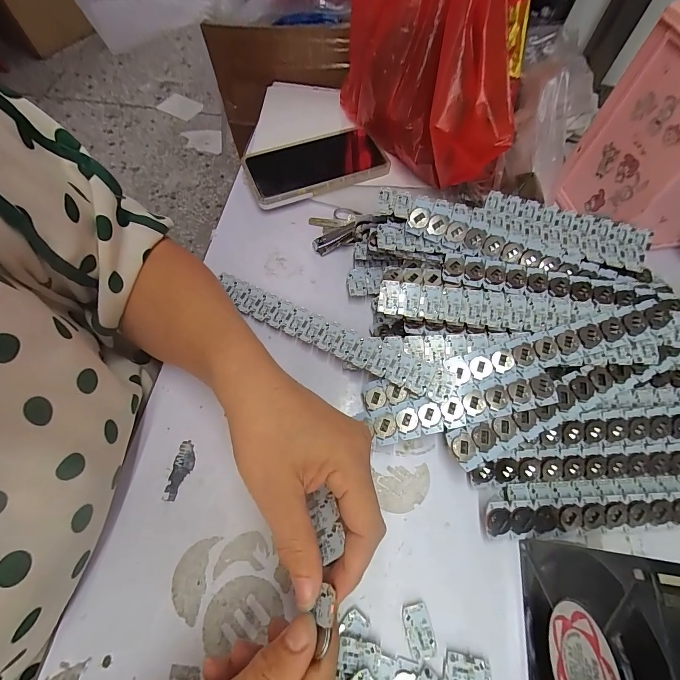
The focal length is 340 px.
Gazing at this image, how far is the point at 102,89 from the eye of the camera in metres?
1.81

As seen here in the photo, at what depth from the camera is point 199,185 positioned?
1.49 m

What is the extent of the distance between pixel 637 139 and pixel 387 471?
0.37 m

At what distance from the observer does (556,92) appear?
0.31 m

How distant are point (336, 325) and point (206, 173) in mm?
1505

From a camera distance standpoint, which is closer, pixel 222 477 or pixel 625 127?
pixel 222 477

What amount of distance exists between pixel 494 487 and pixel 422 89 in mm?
373

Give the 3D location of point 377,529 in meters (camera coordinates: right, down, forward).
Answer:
(0.020, 0.101, 0.182)

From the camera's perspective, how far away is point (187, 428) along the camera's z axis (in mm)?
294

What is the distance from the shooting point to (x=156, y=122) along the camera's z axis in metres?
1.71

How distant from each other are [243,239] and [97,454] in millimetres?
256

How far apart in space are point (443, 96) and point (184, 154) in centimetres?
166.0

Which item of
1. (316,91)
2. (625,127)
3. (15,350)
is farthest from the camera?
(316,91)

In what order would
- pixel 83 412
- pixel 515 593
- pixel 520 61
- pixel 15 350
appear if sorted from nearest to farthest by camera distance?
pixel 15 350, pixel 83 412, pixel 515 593, pixel 520 61

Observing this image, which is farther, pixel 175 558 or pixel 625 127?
pixel 625 127

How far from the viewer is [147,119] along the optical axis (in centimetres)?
172.8

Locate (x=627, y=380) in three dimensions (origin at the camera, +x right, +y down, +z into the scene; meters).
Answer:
(0.232, 0.033, 0.276)

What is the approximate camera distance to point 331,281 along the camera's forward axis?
0.36 meters

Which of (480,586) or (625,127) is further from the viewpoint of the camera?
(625,127)

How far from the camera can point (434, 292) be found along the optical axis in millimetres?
303

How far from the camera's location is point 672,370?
0.29m

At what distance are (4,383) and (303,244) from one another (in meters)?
0.27

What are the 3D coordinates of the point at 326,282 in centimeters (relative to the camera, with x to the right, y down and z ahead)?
(-1.4, -6.0, 36.0)
